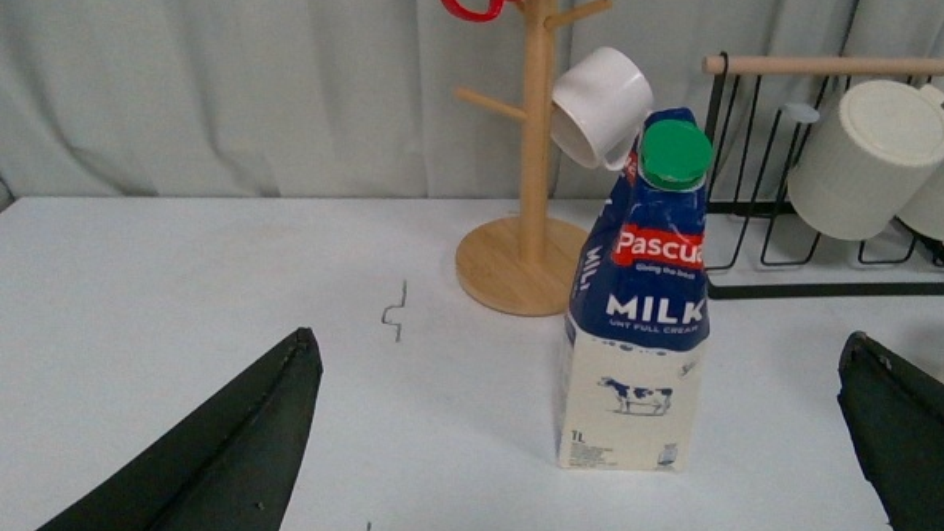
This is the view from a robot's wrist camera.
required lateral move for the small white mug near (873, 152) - right
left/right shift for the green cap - 6.3 centimeters right
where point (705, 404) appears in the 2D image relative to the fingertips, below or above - below
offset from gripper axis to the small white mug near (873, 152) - 22.8 centimeters right; 10.8 centimeters down
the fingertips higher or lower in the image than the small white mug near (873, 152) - lower
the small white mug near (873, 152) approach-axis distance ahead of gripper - 29.5 centimeters
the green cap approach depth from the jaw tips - 17.4 centimeters
